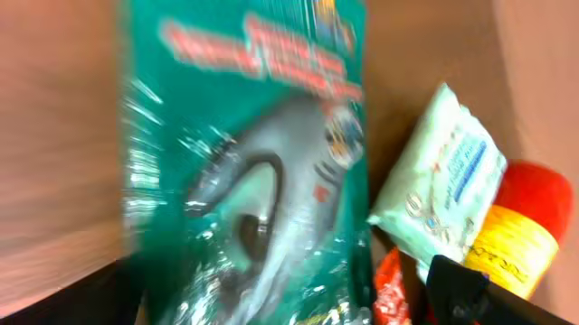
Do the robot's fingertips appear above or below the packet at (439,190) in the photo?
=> Below.
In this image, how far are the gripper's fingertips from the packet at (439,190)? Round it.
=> 12 cm.
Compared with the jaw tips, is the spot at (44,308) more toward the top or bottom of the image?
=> Bottom.
